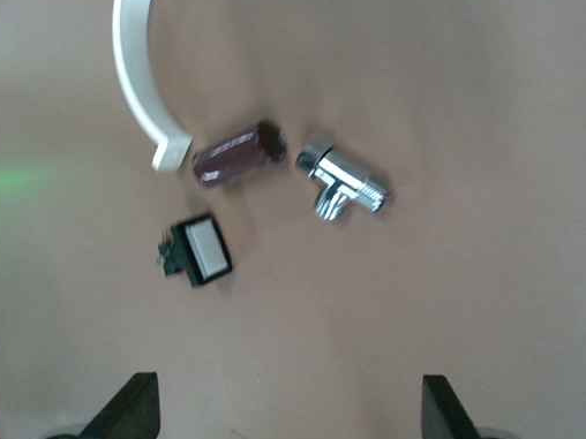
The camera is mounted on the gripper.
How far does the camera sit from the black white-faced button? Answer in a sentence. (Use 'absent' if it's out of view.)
The range from the camera to the black white-faced button is 33.7 centimetres.

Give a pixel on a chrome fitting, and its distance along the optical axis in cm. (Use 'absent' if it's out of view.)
(344, 178), 26.9 centimetres

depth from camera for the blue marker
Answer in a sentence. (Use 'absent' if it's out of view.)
absent

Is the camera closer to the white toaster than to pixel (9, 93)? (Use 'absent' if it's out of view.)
absent

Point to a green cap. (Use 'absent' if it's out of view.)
absent

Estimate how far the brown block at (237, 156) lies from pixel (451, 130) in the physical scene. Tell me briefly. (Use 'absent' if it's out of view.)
Straight-line distance, pixel (451, 130) to the brown block at (237, 156): 13.4 centimetres.

